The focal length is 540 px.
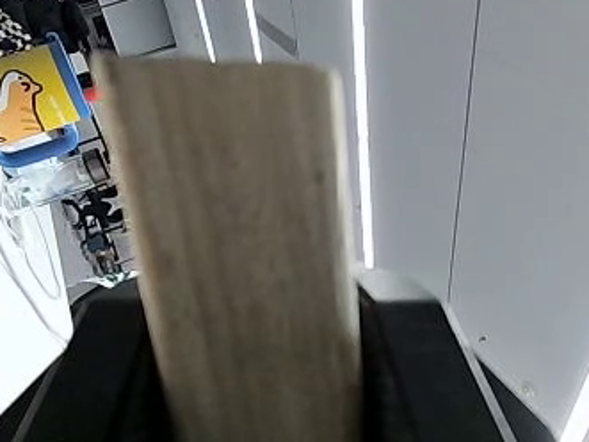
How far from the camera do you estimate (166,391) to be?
6.8 centimetres

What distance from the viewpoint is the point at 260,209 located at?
0.063m

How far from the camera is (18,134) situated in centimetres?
54.3

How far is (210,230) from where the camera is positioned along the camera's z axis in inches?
2.49

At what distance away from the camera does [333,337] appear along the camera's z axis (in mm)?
67

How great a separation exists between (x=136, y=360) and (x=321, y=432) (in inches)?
1.00

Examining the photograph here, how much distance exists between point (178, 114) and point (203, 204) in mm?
11

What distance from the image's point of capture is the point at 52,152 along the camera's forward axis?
24.57 inches

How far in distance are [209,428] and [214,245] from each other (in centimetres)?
2.4

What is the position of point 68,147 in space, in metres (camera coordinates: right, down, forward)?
(-0.269, -0.087, 0.627)

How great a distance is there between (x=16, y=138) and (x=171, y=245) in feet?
1.847

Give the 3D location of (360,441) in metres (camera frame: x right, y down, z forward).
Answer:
(0.008, 0.028, 0.069)

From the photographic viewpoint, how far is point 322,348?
67mm

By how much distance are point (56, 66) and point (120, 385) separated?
1.781ft

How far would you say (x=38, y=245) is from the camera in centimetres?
100.6

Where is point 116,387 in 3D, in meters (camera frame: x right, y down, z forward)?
(-0.021, 0.020, 0.063)

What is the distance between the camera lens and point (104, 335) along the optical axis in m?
0.070
